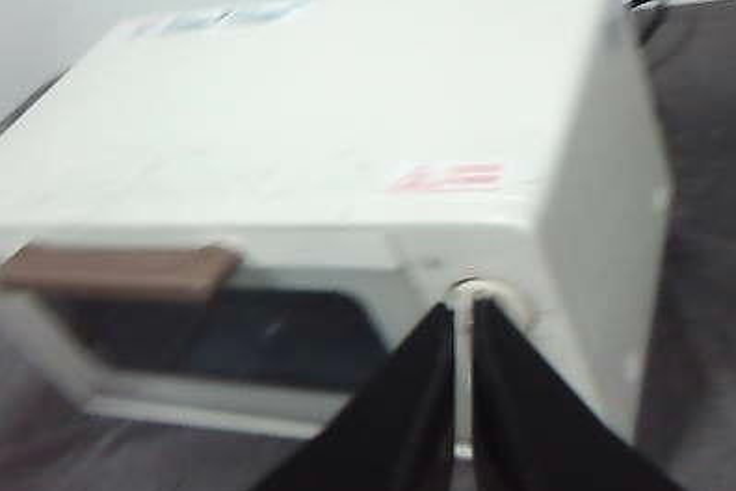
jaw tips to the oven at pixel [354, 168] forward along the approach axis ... 231 mm
